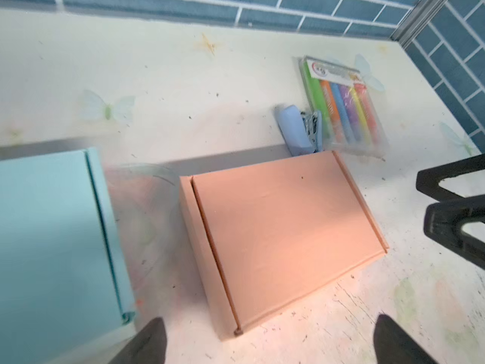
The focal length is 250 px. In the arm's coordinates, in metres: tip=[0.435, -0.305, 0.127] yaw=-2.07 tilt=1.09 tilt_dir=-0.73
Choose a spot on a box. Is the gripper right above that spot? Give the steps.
Box: pixel (284, 229)
Spot straight below the gripper: (203, 343)
Offset right in the picture ≈ 0.043 m
Offset up in the picture ≈ 0.067 m
Picture right, in the arm's axes = (cos(yaw), sin(yaw)) = (cos(-2.07), sin(-2.07)) = (-0.479, -0.878)
Picture up, in the arm's axes = (-sin(yaw), cos(yaw)) = (0.878, -0.479)
Move = offset right × picture right + offset up × picture up = 0.043 × (-0.479, -0.878) + 0.067 × (0.878, -0.479) = (0.038, -0.070) m
Goal = tip + move = (0.435, -0.305) + (0.038, -0.070) = (0.473, -0.375) m
Distance to move = √(0.038² + (-0.070)²) = 0.080 m
Lined up (within 0.02 m)? 0.080 ≥ 0.02, so no
